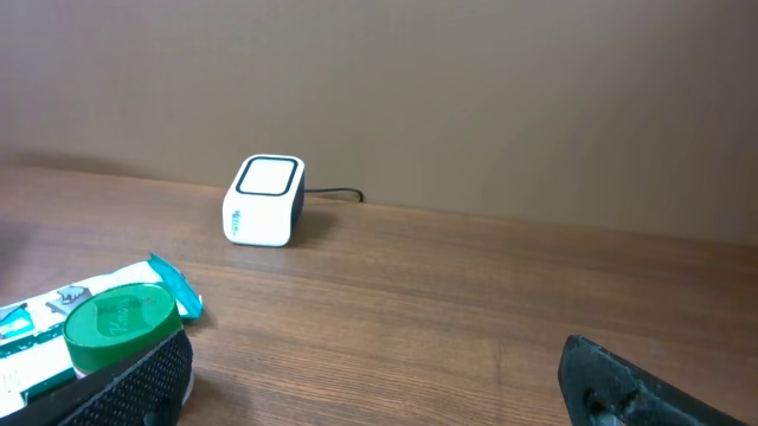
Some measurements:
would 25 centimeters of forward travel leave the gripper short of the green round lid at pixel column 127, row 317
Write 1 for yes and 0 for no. 0
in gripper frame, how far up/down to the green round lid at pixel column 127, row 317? down by 9.8 centimeters
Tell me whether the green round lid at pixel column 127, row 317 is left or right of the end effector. left
